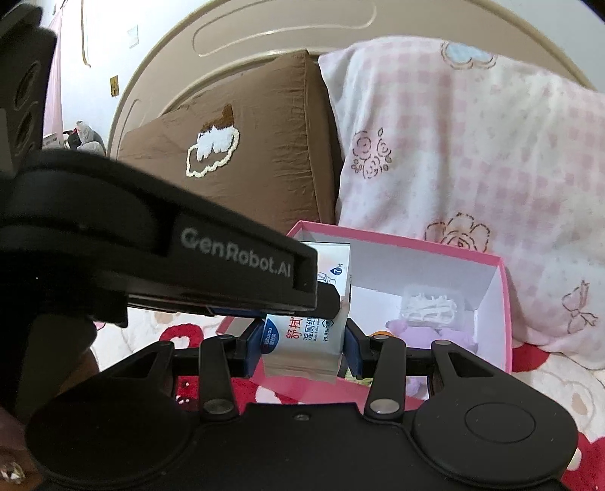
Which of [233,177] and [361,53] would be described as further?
[233,177]

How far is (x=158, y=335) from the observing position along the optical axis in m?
0.411

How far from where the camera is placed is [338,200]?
0.459 metres

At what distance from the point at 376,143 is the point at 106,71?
3.927 ft

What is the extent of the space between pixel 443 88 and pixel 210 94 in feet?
1.489

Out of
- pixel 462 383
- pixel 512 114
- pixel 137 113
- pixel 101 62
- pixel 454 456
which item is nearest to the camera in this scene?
pixel 454 456

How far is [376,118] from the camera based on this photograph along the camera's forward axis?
1.101 feet

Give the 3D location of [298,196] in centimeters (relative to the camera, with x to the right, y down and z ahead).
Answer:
(-0.3, -10.3, 43.2)

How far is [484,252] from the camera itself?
0.315 m

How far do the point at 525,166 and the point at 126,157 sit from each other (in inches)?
34.73

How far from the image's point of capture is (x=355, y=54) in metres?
0.325

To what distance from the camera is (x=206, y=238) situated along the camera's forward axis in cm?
6.5

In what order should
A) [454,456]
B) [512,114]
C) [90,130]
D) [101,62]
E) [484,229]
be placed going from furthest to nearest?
[90,130] > [101,62] > [484,229] > [512,114] > [454,456]

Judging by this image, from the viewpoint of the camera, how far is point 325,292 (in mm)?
137

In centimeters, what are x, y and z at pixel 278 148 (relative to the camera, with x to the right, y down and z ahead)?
(-3.5, -17.7, 41.4)

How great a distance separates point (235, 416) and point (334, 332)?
80 millimetres

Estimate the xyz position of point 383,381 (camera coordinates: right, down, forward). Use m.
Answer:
(0.022, 0.032, 0.069)

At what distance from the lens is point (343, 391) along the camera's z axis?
0.771 feet

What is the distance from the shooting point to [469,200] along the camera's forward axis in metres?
0.312

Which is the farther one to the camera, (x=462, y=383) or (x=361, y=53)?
(x=361, y=53)

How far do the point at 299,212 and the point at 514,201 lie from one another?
318 millimetres

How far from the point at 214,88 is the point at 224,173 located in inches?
8.85

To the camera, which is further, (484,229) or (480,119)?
(484,229)
